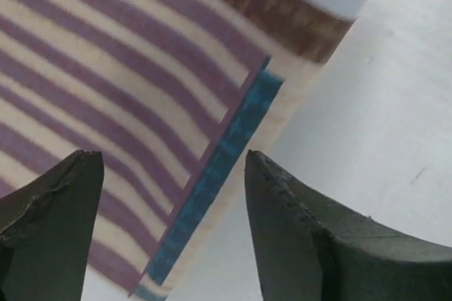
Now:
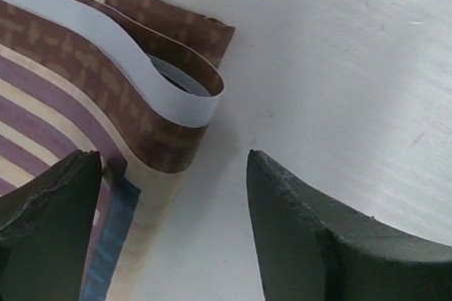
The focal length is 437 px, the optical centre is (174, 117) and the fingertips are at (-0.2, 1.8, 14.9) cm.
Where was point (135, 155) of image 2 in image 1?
[283, 48]
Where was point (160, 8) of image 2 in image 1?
out of view
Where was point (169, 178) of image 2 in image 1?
[310, 73]
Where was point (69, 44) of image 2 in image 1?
out of view
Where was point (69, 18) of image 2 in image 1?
out of view
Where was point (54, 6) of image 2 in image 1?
out of view
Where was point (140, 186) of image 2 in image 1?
[283, 77]
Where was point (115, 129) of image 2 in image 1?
[256, 29]
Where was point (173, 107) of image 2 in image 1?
[331, 3]
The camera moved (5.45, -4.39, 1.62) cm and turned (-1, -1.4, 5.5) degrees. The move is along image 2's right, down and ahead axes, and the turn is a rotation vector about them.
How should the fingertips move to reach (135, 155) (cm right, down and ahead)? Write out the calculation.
Match in image 1: (283, 48)
Lens distortion: small
Corrected for the turn = (283, 48) rotated by (1, 1.4, -5.5) degrees = (287, 29)
Disparity in x = 287 - 135 = 152 px
Pixels from centre = 287 - 174 = 113 px
Depth = (focal length * move right - pixels from centre * move ahead) / disparity = (437 * 5.45 - 113 * 1.62) / 152 = (2381.65 - 183.06) / 152 = 2198.59 / 152 = 14.5 cm
Right of the camera = (x - centre x) * depth / focal length = (135 - 174) * 14.5 / 437 = -1.3 cm
Down from the camera = (y - centre y) * depth / focal length = (155 - 117) * 14.5 / 437 = 1.3 cm
Offset = (right, down, depth) - fingertips = (-1.3, 1.3, 14.5) - (-0.2, 1.8, 14.9) = (-1.1, -0.5, -0.4) cm
Between the fingers? yes
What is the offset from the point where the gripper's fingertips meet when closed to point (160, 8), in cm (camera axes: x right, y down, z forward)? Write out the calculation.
Match in image 1: out of view, so can't triangulate
Depth: about 14.8 cm
Right of the camera = (x - centre x) * depth / focal length = (160 - 174) * 14.8 / 437 = -0.5 cm
Down from the camera = (y - centre y) * depth / focal length = (8 - 117) * 14.8 / 437 = -3.7 cm
Offset = (right, down, depth) - fingertips = (-0.5, -3.7, 14.8) - (-0.2, 1.8, 14.9) = (-0.3, -5.5, -0.1) cm
Between the fingers? no
